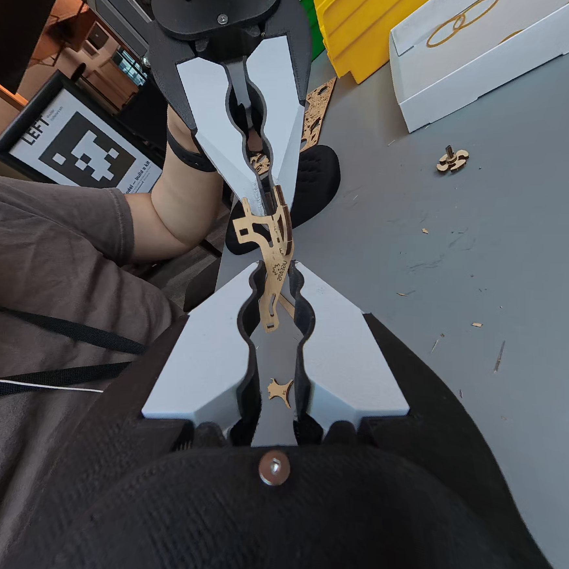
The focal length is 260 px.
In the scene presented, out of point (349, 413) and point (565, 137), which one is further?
point (565, 137)

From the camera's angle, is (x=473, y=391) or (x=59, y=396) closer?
(x=473, y=391)

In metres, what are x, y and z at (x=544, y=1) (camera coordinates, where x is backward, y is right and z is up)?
(-0.246, 0.238, 0.259)

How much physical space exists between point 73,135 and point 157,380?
83.2 cm

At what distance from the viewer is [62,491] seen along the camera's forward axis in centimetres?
4.9

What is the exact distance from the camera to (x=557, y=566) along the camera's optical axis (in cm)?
10.0

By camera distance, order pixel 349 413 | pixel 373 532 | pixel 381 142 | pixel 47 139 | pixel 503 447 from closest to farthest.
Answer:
pixel 373 532 → pixel 349 413 → pixel 503 447 → pixel 381 142 → pixel 47 139

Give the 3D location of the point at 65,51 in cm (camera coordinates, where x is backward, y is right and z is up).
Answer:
(-469.5, -395.8, 420.8)

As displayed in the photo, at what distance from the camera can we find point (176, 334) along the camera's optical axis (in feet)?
0.281

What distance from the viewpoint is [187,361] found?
7.6cm

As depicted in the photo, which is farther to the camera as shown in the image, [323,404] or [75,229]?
[75,229]

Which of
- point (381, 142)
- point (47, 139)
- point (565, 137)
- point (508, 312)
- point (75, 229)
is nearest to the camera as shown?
point (508, 312)

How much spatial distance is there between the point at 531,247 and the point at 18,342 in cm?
39.2

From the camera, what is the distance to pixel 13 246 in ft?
0.852

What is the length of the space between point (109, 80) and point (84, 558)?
22.812 feet

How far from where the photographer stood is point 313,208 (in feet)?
0.986

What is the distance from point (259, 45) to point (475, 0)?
1.145 ft

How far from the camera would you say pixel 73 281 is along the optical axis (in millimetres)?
278

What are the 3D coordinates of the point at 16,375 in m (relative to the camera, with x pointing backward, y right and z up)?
(-0.211, -0.220, -0.075)

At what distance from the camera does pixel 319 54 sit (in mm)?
615

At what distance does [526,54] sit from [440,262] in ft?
0.602

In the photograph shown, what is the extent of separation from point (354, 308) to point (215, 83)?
0.141m

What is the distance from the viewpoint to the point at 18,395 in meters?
0.208
